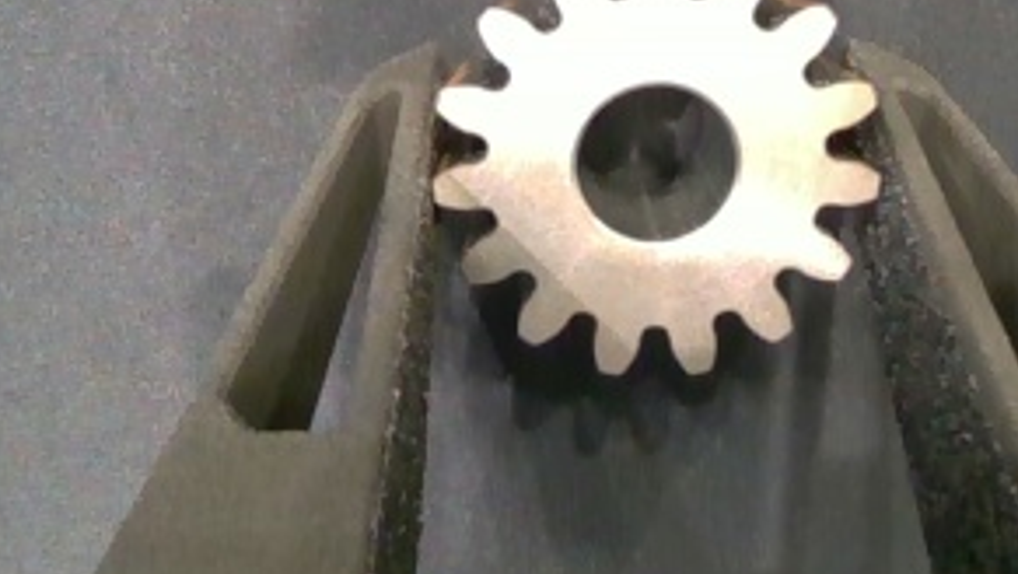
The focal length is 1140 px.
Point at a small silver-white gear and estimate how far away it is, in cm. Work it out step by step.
Pixel: (645, 43)
Edge pixels: (484, 154), (834, 154)
Size in the image = 834 - 484 = 350 px
Physical size: about 3.4 cm
Distance from the camera = focal length * physical size / size in the image = 1140 * 3.4 / 350 = 11.1 cm
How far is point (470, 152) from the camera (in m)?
0.12
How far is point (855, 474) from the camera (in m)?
0.14
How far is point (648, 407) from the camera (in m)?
0.14
